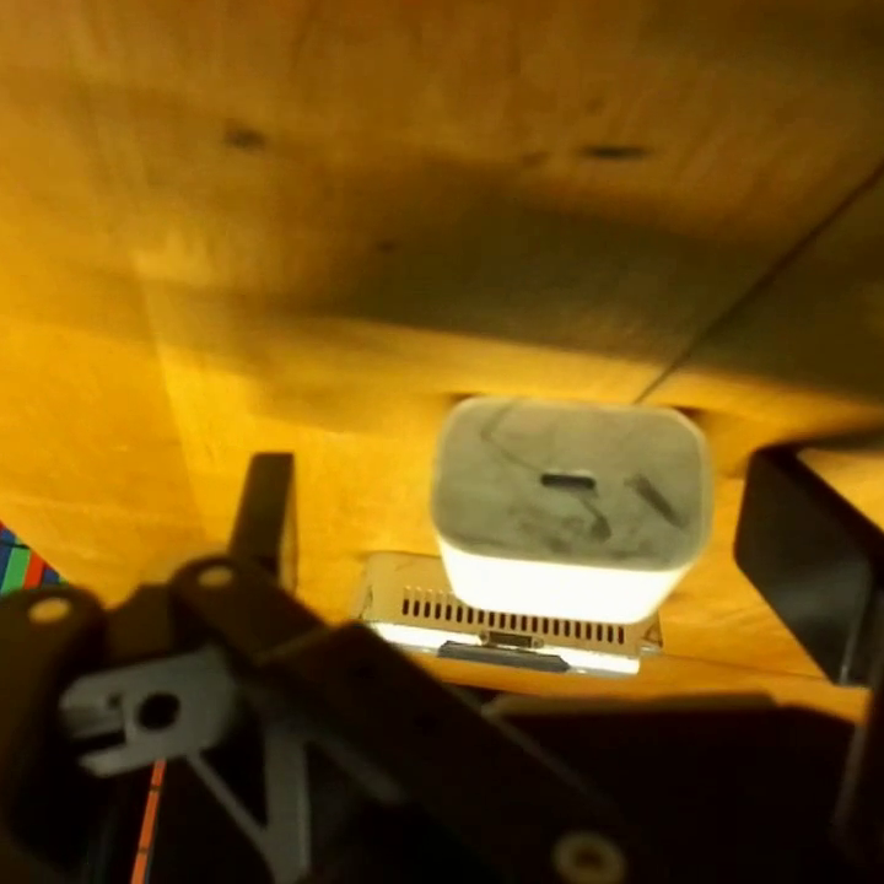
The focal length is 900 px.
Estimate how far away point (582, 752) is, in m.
0.07
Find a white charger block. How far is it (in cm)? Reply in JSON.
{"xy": [571, 480], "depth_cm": 14.2}
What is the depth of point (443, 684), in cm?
8.7
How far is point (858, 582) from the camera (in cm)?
13.3
